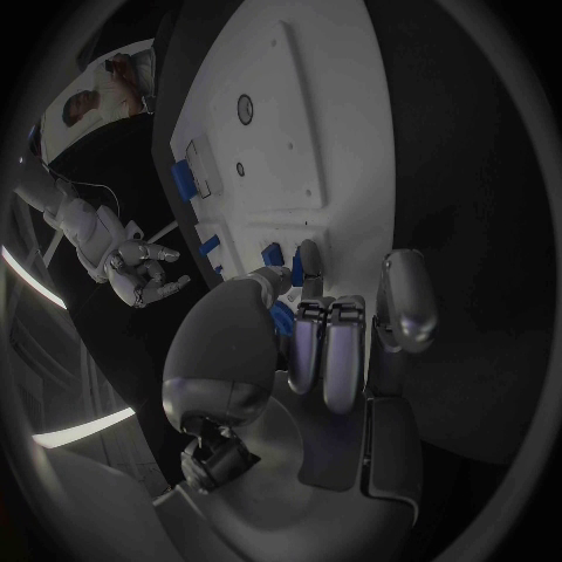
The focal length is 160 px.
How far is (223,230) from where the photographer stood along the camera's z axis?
0.795 feet

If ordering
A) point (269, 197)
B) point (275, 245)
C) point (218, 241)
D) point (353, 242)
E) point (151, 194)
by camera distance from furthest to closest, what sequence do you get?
1. point (151, 194)
2. point (218, 241)
3. point (275, 245)
4. point (269, 197)
5. point (353, 242)

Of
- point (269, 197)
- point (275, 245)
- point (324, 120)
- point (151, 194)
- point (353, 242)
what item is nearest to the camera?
point (324, 120)

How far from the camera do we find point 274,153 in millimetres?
112

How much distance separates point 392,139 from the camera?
0.208 ft

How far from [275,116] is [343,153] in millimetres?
55

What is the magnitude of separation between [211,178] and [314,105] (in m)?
0.158

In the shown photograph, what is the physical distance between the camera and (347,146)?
3.30 inches

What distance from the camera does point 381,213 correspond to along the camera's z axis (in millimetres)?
91

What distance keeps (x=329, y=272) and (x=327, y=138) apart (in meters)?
0.090

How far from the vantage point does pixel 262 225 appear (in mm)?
176

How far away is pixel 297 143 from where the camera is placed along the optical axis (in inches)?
3.75

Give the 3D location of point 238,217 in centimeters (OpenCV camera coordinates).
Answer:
(-6.3, -7.4, 21.1)

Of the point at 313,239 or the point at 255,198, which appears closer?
the point at 313,239

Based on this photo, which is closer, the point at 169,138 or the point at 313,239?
the point at 313,239

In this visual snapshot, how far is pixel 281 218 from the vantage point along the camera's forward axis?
156 millimetres

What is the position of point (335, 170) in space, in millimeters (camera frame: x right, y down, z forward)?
(37, -64, 98)

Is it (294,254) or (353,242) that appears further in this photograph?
(294,254)

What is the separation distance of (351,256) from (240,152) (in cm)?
13.2

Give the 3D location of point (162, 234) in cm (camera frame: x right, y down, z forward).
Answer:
(-98.8, -31.6, 105.7)

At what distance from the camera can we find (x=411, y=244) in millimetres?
86

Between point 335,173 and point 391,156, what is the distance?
0.041 metres

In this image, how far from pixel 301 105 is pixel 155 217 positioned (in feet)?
5.111
